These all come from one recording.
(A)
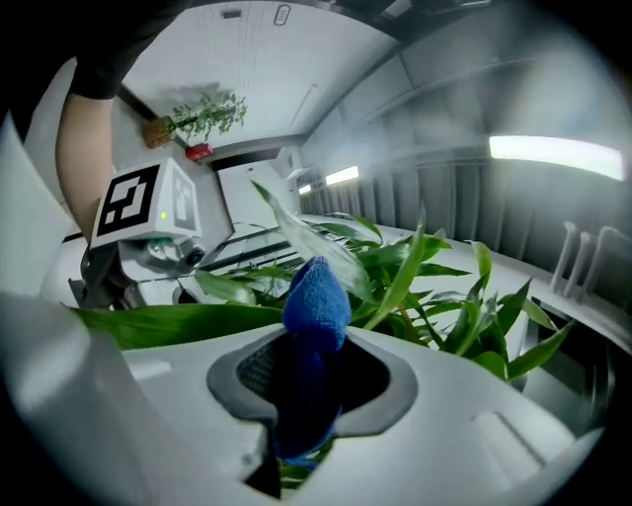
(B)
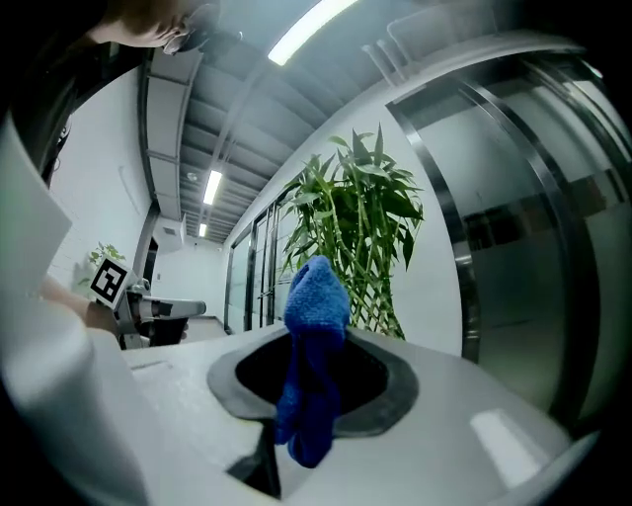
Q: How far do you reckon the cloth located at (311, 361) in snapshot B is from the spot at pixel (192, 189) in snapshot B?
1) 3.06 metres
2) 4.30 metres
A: 2)
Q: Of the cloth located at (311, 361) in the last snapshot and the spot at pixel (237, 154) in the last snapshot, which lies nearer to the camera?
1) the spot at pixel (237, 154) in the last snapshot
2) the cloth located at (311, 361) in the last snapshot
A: 2)
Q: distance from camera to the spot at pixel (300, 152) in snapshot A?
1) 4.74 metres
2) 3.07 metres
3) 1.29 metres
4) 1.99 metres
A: 1)
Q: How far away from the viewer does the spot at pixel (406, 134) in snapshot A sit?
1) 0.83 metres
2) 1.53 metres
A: 2)
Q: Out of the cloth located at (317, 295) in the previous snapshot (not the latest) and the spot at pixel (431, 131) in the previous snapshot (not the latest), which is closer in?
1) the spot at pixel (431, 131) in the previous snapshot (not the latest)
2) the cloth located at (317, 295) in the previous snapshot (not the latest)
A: 2)
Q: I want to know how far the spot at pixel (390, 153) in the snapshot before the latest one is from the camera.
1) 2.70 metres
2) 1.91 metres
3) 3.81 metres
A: 2)
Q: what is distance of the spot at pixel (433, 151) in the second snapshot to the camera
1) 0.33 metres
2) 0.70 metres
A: 2)
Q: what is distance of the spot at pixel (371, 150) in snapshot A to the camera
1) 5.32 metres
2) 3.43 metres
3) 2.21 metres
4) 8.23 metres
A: 3)
